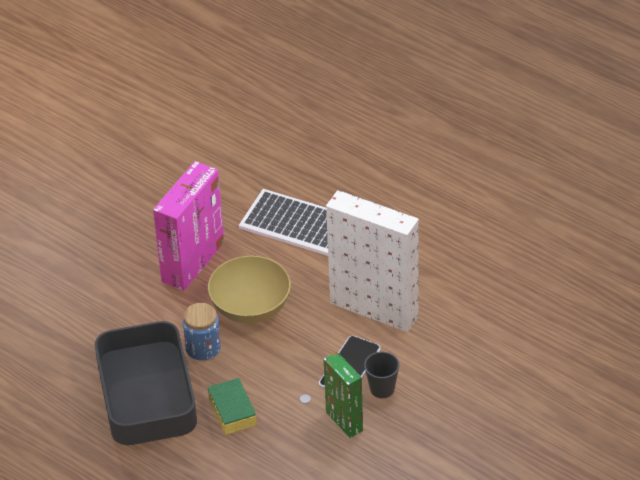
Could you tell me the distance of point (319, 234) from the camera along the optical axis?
5.373 metres

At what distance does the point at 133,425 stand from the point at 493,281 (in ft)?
2.964

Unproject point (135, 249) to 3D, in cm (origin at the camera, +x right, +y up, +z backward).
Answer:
(-42.3, -2.2, -538.2)

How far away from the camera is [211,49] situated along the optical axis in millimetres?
5862

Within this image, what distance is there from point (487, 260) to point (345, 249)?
39.9cm

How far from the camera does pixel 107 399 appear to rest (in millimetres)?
4983

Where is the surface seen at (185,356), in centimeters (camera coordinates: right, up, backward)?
(-29.5, -25.5, -514.8)

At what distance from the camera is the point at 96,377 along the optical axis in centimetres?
511.3

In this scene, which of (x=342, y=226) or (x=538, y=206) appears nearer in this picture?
(x=342, y=226)

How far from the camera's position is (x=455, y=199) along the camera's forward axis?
546.3cm

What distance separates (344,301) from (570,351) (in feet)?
1.679

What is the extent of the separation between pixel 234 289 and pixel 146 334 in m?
0.243

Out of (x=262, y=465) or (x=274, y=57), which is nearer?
(x=262, y=465)

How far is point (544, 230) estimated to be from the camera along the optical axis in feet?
17.662

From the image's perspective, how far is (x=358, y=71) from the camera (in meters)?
5.787

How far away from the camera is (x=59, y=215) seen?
5467mm

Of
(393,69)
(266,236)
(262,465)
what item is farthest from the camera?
(393,69)
